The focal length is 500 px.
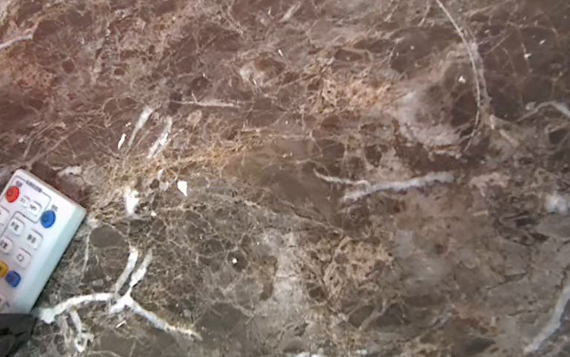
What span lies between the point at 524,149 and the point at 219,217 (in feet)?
0.46

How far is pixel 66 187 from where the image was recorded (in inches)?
10.90

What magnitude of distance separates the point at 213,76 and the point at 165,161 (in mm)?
50

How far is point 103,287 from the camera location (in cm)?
25.1

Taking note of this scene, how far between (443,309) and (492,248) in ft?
0.10

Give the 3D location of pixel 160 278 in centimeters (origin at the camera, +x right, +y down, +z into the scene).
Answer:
(-6.3, 4.7, 24.3)

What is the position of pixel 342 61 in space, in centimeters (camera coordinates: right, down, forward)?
(2.8, -5.4, 25.0)

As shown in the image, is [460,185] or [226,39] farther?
[226,39]

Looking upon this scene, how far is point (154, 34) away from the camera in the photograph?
291mm

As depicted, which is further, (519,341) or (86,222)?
(86,222)

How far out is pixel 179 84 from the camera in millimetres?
275

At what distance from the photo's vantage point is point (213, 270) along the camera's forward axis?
0.775 ft

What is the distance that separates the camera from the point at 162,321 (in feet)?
0.78

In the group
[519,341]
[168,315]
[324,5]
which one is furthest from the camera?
[324,5]

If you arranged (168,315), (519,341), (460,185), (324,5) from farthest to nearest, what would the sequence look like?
(324,5)
(168,315)
(460,185)
(519,341)

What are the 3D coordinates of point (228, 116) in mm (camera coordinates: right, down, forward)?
(-31, -30, 260)

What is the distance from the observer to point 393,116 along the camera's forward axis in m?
0.23

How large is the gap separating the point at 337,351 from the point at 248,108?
0.12 meters

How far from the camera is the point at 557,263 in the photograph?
0.20 meters

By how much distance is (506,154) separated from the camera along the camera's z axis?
214 mm

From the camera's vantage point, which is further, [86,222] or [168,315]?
[86,222]

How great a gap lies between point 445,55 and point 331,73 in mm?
53

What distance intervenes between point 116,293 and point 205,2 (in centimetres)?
16.0
